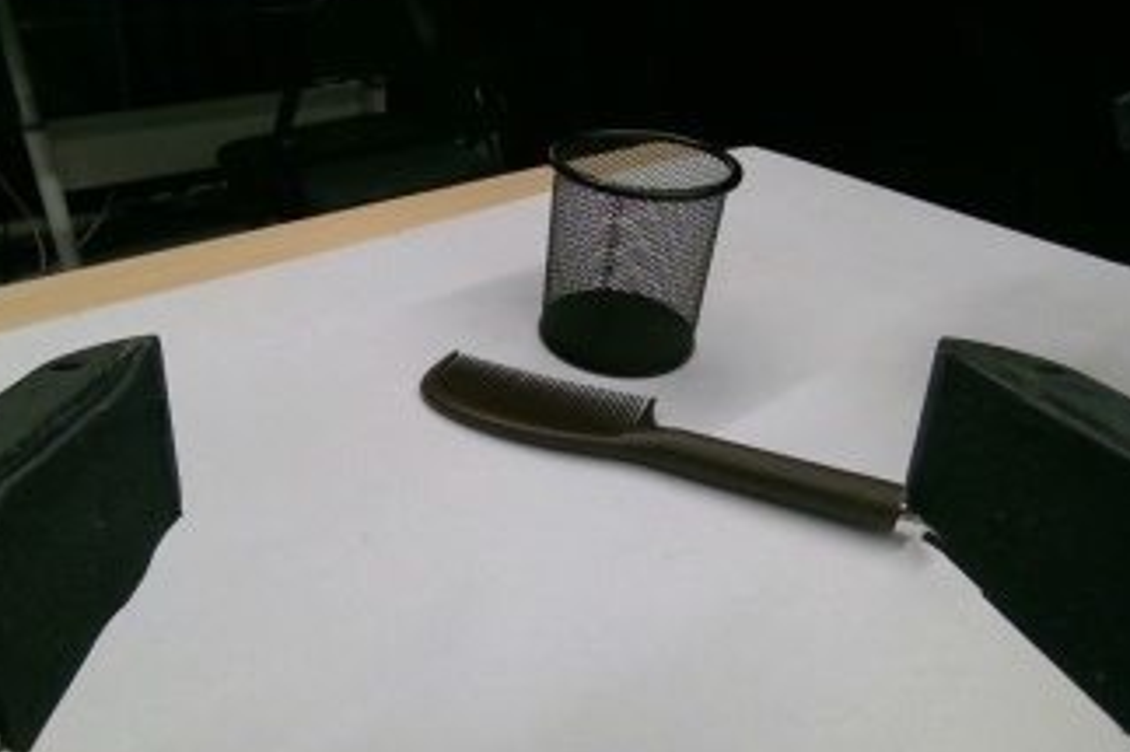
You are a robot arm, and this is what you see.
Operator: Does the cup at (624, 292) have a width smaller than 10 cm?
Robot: Yes
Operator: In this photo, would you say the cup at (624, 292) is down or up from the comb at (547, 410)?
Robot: up
